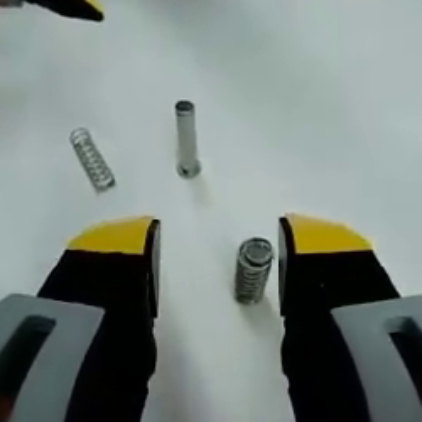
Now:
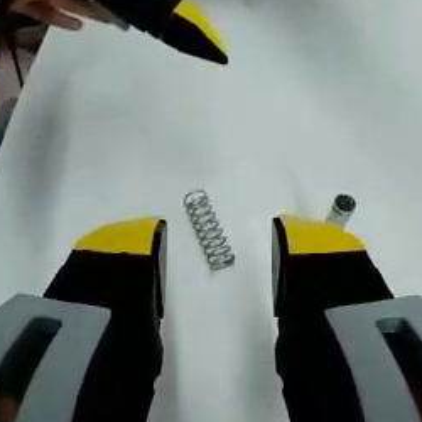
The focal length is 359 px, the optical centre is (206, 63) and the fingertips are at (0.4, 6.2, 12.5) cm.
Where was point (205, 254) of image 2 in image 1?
[92, 182]
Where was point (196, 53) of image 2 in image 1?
[75, 14]
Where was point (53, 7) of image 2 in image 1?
out of view
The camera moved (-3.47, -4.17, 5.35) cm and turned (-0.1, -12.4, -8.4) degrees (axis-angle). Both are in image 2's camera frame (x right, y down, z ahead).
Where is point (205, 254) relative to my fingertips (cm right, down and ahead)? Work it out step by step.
Same point in image 1: (92, 182)
Lens distortion: too large to triangulate
Depth ~ 18.7 cm
Right of the camera ~ -0.1 cm
Down from the camera ~ 11.1 cm
Offset = (right, down, depth) - fingertips = (-0.1, 11.1, 18.7) - (0.4, 6.2, 12.5) = (-0.5, 4.9, 6.2) cm
If I closed now, would that point be between the fingertips? no
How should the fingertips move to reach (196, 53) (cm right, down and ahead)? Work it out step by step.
Same point in image 1: (75, 14)
Lens distortion: too large to triangulate
Depth ~ 21.9 cm
Right of the camera = (x - centre x) * depth / focal length = (196 - 206) * 21.9 / 359 = -0.6 cm
Down from the camera = (y - centre y) * depth / focal length = (53 - 63) * 21.9 / 359 = -0.6 cm
Offset = (right, down, depth) - fingertips = (-0.6, -0.6, 21.9) - (0.4, 6.2, 12.5) = (-1.0, -6.8, 9.4) cm
If I closed now, would that point be between the fingertips? no
